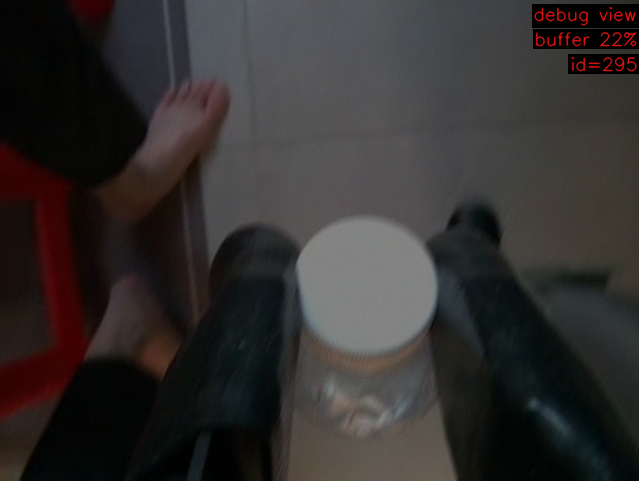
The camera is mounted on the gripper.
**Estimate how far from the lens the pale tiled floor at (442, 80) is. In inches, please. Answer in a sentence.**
The range from the camera to the pale tiled floor at (442, 80) is 23.3 inches.

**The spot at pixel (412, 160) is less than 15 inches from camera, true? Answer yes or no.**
No.

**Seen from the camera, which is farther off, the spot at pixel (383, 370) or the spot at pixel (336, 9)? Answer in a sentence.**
Between the spot at pixel (383, 370) and the spot at pixel (336, 9), the more distant from the lens is the spot at pixel (336, 9).

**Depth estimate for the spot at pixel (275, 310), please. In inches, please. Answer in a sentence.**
The spot at pixel (275, 310) has a depth from the camera of 2.7 inches.

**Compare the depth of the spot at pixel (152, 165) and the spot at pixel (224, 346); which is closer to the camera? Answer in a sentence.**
Looking at the spot at pixel (152, 165) and the spot at pixel (224, 346), the camera sits closer to the spot at pixel (224, 346).

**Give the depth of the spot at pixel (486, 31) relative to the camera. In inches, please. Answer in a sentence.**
The picture puts the spot at pixel (486, 31) at a depth of 22.7 inches.

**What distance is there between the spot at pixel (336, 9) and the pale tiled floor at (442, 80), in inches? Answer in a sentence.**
The straight-line distance between the spot at pixel (336, 9) and the pale tiled floor at (442, 80) is 6.6 inches.

